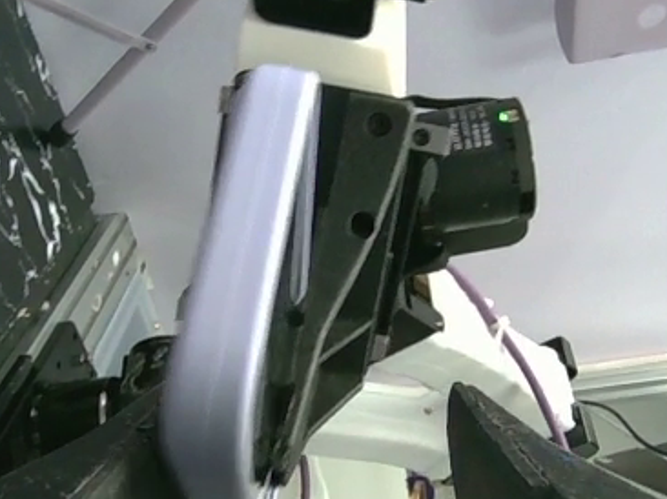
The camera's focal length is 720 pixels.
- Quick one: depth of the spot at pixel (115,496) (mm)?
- About 90 millimeters
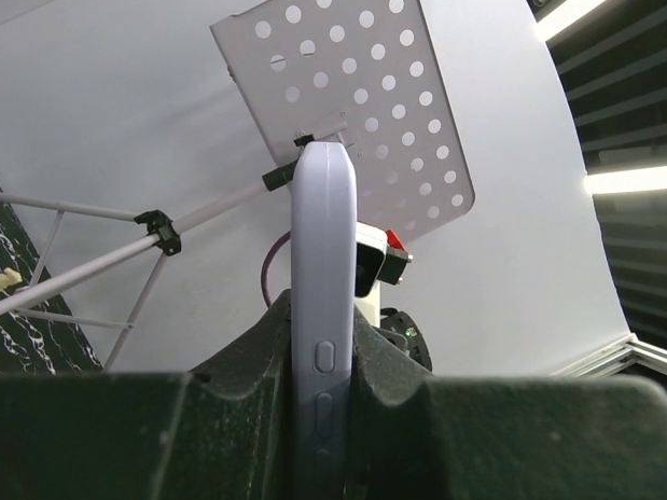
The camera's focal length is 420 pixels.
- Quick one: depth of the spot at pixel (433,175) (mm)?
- About 659 millimeters
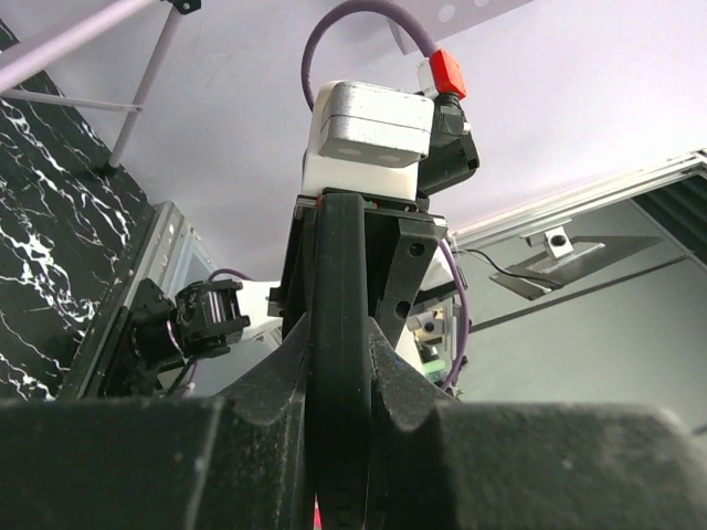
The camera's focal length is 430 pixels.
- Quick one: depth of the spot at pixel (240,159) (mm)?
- About 708 millimeters
